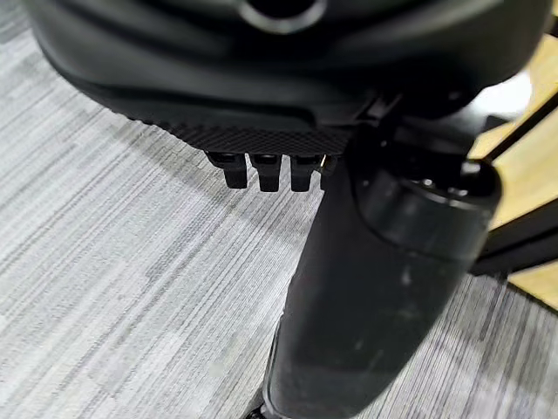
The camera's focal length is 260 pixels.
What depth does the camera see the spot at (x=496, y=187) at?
The depth of the spot at (x=496, y=187) is 2.0 in.
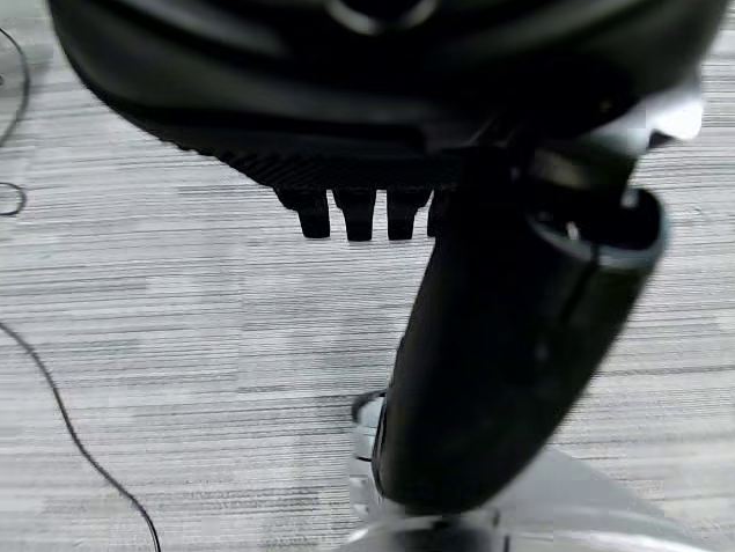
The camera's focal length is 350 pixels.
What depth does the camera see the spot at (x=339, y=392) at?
The depth of the spot at (x=339, y=392) is 23.8 in.
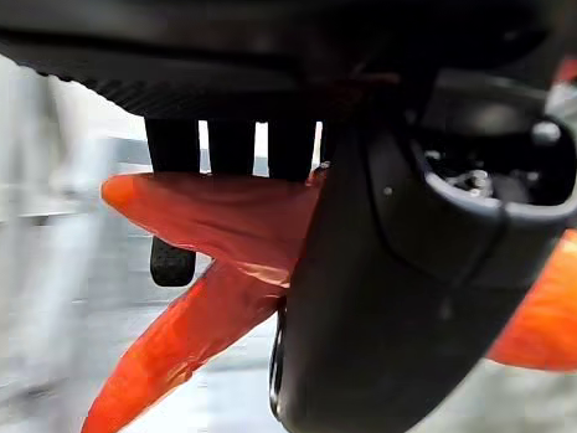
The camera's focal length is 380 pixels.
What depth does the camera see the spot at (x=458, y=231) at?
The depth of the spot at (x=458, y=231) is 2.1 in.
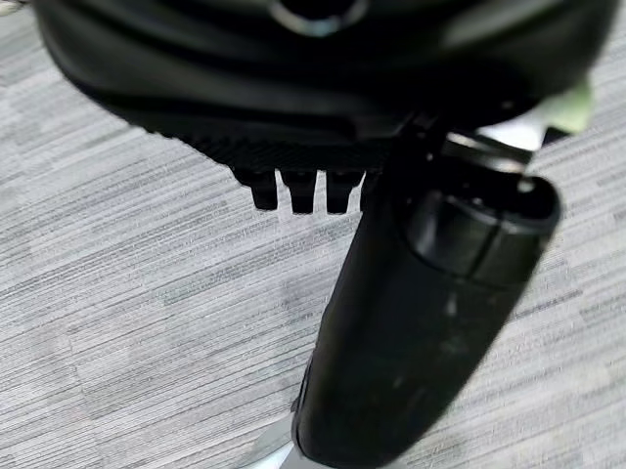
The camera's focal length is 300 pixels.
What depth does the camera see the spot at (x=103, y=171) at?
The depth of the spot at (x=103, y=171) is 25.6 in.
